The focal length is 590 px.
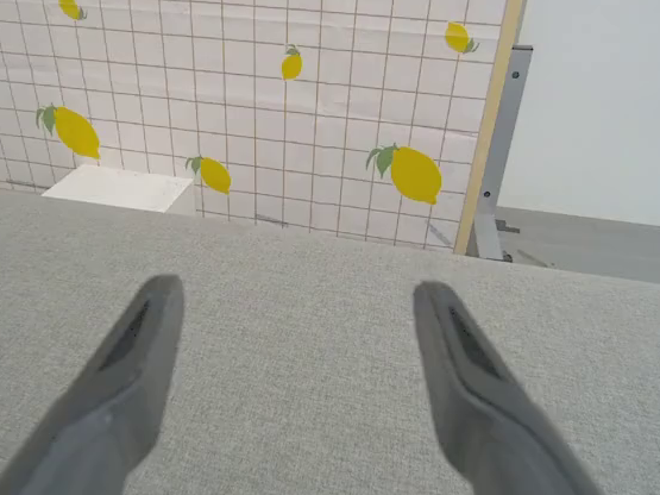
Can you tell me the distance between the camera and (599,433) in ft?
0.993

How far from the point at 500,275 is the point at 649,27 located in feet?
2.391

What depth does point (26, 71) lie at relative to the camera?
37.01 inches

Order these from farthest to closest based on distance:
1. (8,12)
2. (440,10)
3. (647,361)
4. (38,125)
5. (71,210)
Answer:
(38,125) > (8,12) > (440,10) > (71,210) > (647,361)

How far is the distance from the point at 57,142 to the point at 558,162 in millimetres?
884

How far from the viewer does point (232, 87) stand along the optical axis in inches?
35.30

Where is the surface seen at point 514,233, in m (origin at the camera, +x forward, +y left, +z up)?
(1.137, -0.344, 0.027)

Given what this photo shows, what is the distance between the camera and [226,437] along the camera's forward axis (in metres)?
0.276

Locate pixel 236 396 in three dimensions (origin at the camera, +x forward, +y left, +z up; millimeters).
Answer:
(296, 47, -75)

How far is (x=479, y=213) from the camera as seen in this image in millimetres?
1081

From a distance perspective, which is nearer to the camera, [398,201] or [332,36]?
[332,36]

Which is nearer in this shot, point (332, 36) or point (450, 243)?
point (332, 36)

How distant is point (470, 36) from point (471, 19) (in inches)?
0.85

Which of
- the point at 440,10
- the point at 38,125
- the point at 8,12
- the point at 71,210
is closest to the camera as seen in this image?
the point at 71,210

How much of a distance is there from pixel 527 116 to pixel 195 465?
0.930 m

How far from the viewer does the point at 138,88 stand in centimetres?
92.4

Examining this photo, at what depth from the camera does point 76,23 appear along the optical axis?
2.899 ft

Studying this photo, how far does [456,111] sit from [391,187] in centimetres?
15.2

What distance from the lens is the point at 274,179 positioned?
0.965 meters

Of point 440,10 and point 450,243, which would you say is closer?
point 440,10

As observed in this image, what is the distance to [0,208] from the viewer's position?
448 millimetres

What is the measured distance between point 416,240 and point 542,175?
0.955 feet

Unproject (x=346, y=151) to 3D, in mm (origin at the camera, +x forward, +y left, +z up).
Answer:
(917, -26, 149)
